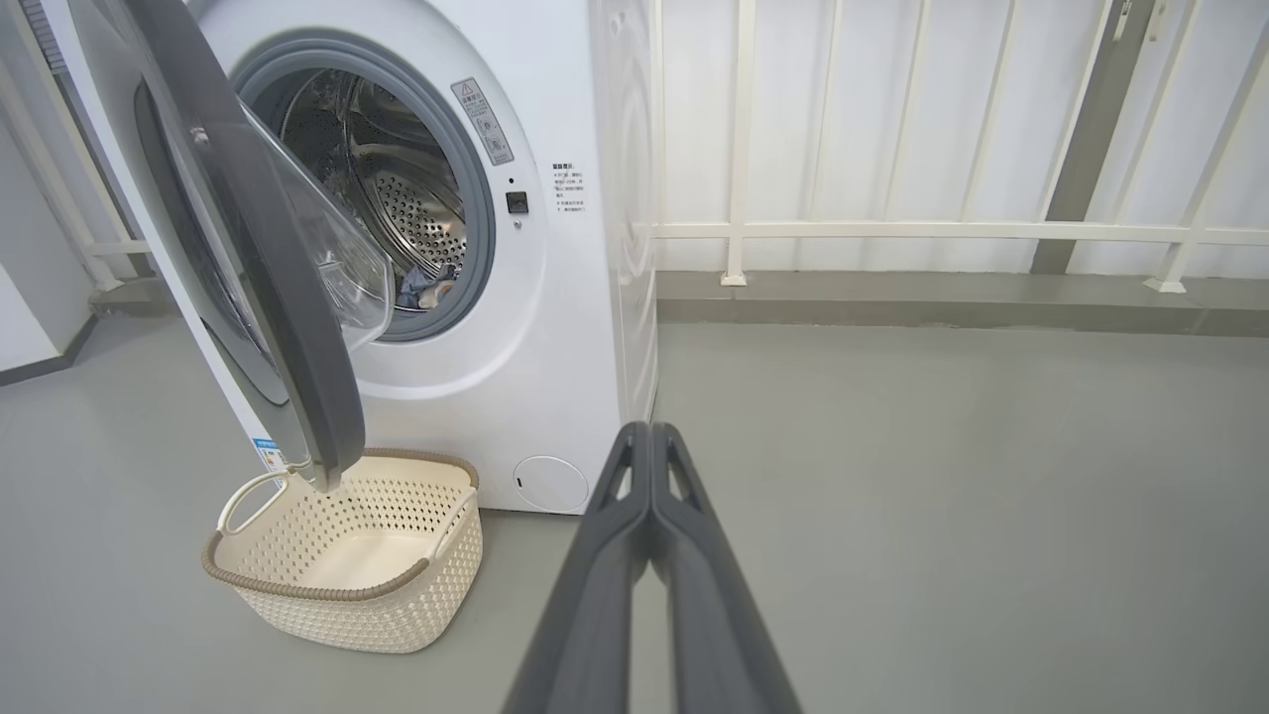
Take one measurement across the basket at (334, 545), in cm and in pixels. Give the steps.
Real size ≈ 30.2 cm
Endpoints: (212, 535), (480, 559)
Apparent size = √((480 − 212)² + (559 − 535)²) = 269 px
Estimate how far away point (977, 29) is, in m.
1.00
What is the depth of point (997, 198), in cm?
114.5
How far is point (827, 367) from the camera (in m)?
1.06
